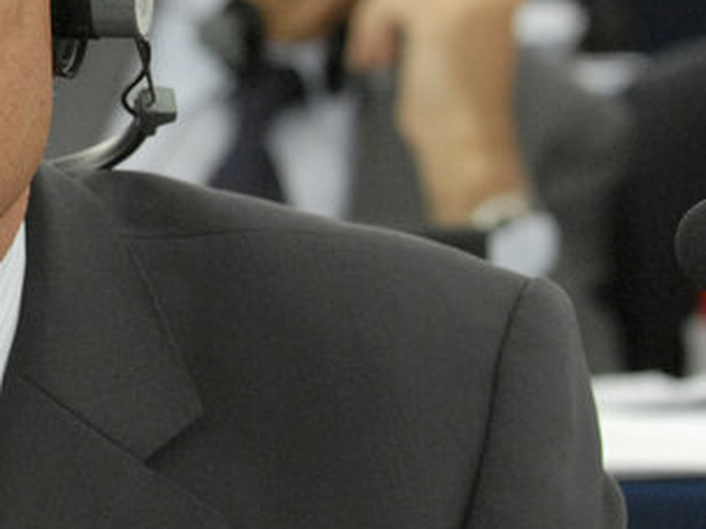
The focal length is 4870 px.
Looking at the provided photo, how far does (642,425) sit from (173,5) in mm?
2799

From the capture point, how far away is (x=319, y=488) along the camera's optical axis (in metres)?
2.89

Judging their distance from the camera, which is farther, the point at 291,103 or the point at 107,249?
the point at 291,103

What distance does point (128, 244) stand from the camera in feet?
10.5

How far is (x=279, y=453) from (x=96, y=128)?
3.03 metres

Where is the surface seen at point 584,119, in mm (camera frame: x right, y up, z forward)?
(322, 203, 6812)

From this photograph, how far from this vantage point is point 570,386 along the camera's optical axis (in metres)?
3.00

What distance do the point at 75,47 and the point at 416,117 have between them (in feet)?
11.4

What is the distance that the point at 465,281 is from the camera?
10.1ft

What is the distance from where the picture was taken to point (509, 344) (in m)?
2.99

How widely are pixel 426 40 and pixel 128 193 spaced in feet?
11.3

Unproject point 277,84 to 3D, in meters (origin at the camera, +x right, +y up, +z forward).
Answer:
(-0.10, 0.24, 6.38)

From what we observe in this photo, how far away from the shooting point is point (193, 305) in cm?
309

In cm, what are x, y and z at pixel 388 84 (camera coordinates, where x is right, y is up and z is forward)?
(5, 25, 674)

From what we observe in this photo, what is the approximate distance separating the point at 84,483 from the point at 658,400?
1621 mm

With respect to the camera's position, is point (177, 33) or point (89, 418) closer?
point (89, 418)

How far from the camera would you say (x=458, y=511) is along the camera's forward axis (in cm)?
288

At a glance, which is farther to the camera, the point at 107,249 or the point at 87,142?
the point at 87,142

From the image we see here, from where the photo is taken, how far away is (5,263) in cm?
308

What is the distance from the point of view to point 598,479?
2.96 metres

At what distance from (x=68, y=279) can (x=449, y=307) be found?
251mm
